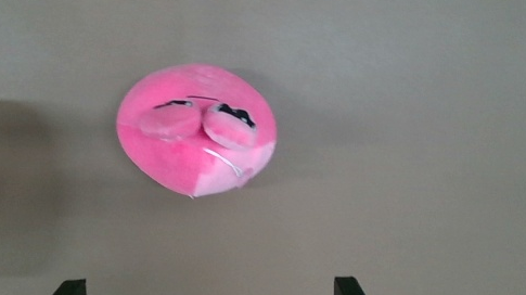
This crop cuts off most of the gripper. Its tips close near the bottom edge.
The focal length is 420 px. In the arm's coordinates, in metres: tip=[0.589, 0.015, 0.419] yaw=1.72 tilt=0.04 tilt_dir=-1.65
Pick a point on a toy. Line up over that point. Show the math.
Toy: pixel (199, 130)
Where the gripper would land: (236, 161)
Error right in the picture ≈ -0.035 m
Error up in the picture ≈ 0.036 m
Picture right, in the arm's axes = (cos(yaw), sin(yaw)) = (cos(1.72), sin(1.72)) = (-0.149, 0.989)
Picture up, in the arm's axes = (-sin(yaw), cos(yaw)) = (-0.989, -0.149)
Move = error right × picture right + error up × picture up = -0.035 × (-0.149, 0.989) + 0.036 × (-0.989, -0.149) = (-0.030, -0.040) m
New position = tip + move = (0.589, 0.015) + (-0.030, -0.040) = (0.559, -0.025) m
Length of the move = √((-0.030)² + (-0.040)²) = 0.050 m
Lined up to begin with (within 0.02 m)? 0.050 ≥ 0.02, so no
